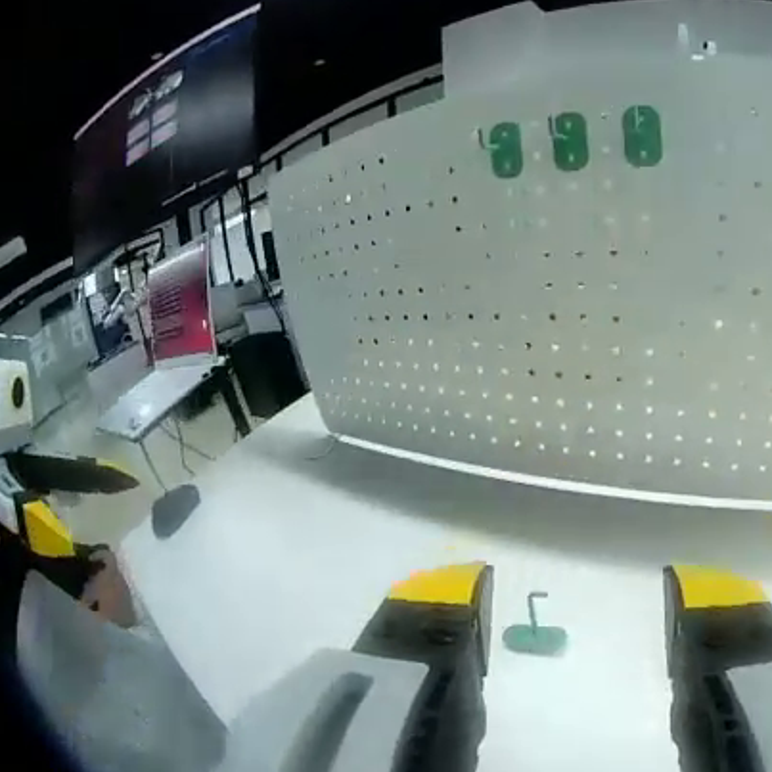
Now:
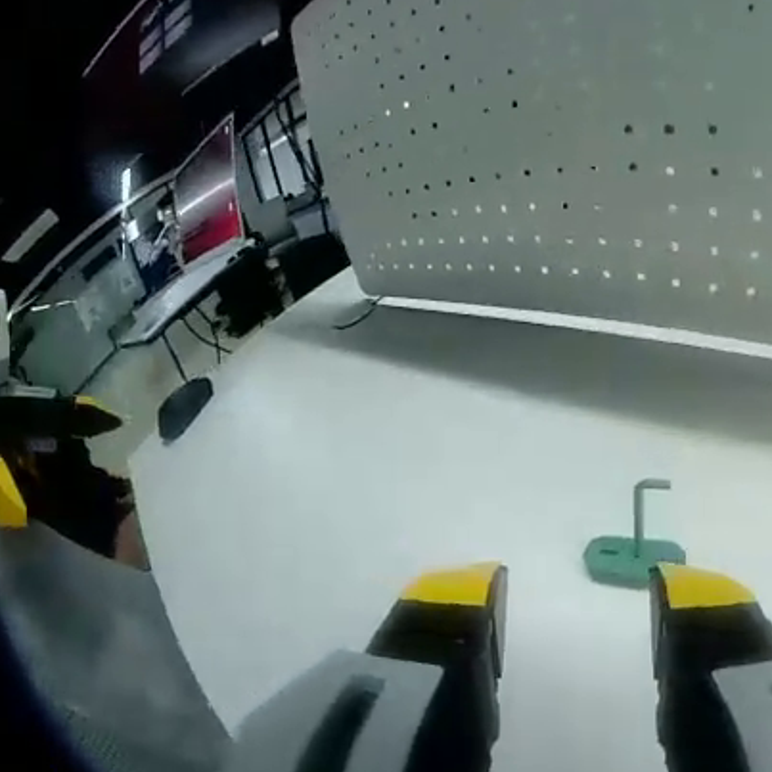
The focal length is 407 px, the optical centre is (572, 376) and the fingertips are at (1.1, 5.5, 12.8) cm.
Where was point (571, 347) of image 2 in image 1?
[503, 489]
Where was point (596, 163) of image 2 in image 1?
[529, 340]
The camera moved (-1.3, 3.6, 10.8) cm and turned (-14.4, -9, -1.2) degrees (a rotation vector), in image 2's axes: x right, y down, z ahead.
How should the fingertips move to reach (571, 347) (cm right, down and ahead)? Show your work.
Match in image 1: (503, 489)
Lens distortion: too large to triangulate
Depth by eye ~ 30.6 cm
Right of the camera = (x - centre x) * depth / focal length = (571 - 572) * 30.6 / 407 = -0.1 cm
Down from the camera = (y - centre y) * depth / focal length = (347 - 376) * 30.6 / 407 = -2.2 cm
Offset = (right, down, depth) - fingertips = (-0.1, -2.2, 30.6) - (1.1, 5.5, 12.8) = (-1.2, -7.7, 17.8) cm
Would closing now pinch that exact spot? no
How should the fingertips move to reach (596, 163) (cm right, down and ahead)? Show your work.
Match in image 1: (529, 340)
Lens distortion: too large to triangulate
Depth by eye ~ 23.3 cm
Right of the camera ~ 1.5 cm
Down from the camera ~ -13.6 cm
Offset = (right, down, depth) - fingertips = (1.5, -13.6, 23.3) - (1.1, 5.5, 12.8) = (0.4, -19.1, 10.5) cm
Would closing now pinch that exact spot? no
